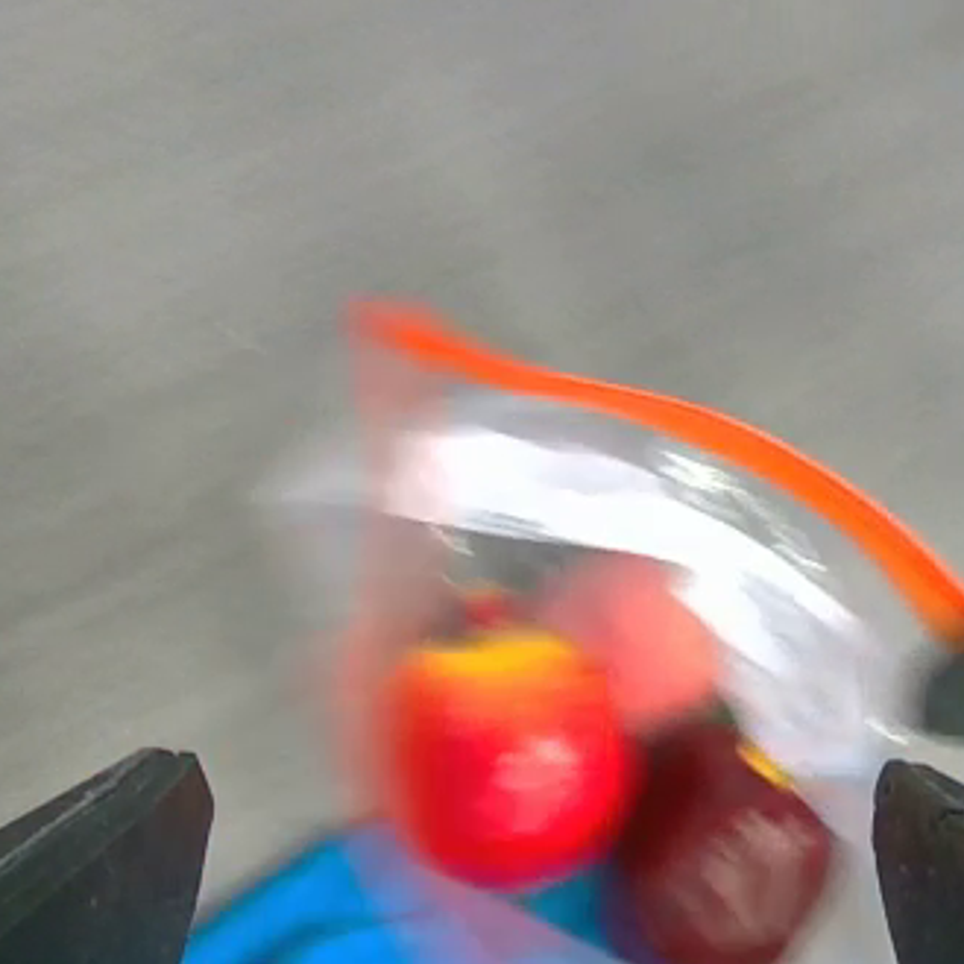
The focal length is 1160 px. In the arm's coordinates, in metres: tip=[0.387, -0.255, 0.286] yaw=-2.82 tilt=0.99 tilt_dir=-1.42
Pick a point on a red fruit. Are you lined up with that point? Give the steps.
Red fruit: at (725, 857)
Where the gripper would land, going straight down: (354, 755)
Offset right in the image: about 0.099 m
Offset up in the image: about -0.029 m
Image right, in the arm's axes = (cos(yaw), sin(yaw)) = (cos(-2.82), sin(-2.82)) = (-0.949, -0.316)
Image up, in the arm's axes = (-sin(yaw), cos(yaw)) = (0.316, -0.949)
Move = offset right * image right + offset up * image up = 0.099 * (-0.949, -0.316) + (-0.029) * (0.316, -0.949) = (-0.103, -0.004) m
Target = tip + move = (0.387, -0.255) + (-0.103, -0.004) = (0.284, -0.259) m
Length of the move = sqrt((-0.103)^2 + (-0.004)^2) = 0.103 m
Lined up (within 0.02 m)? 0.103 >= 0.02, so no
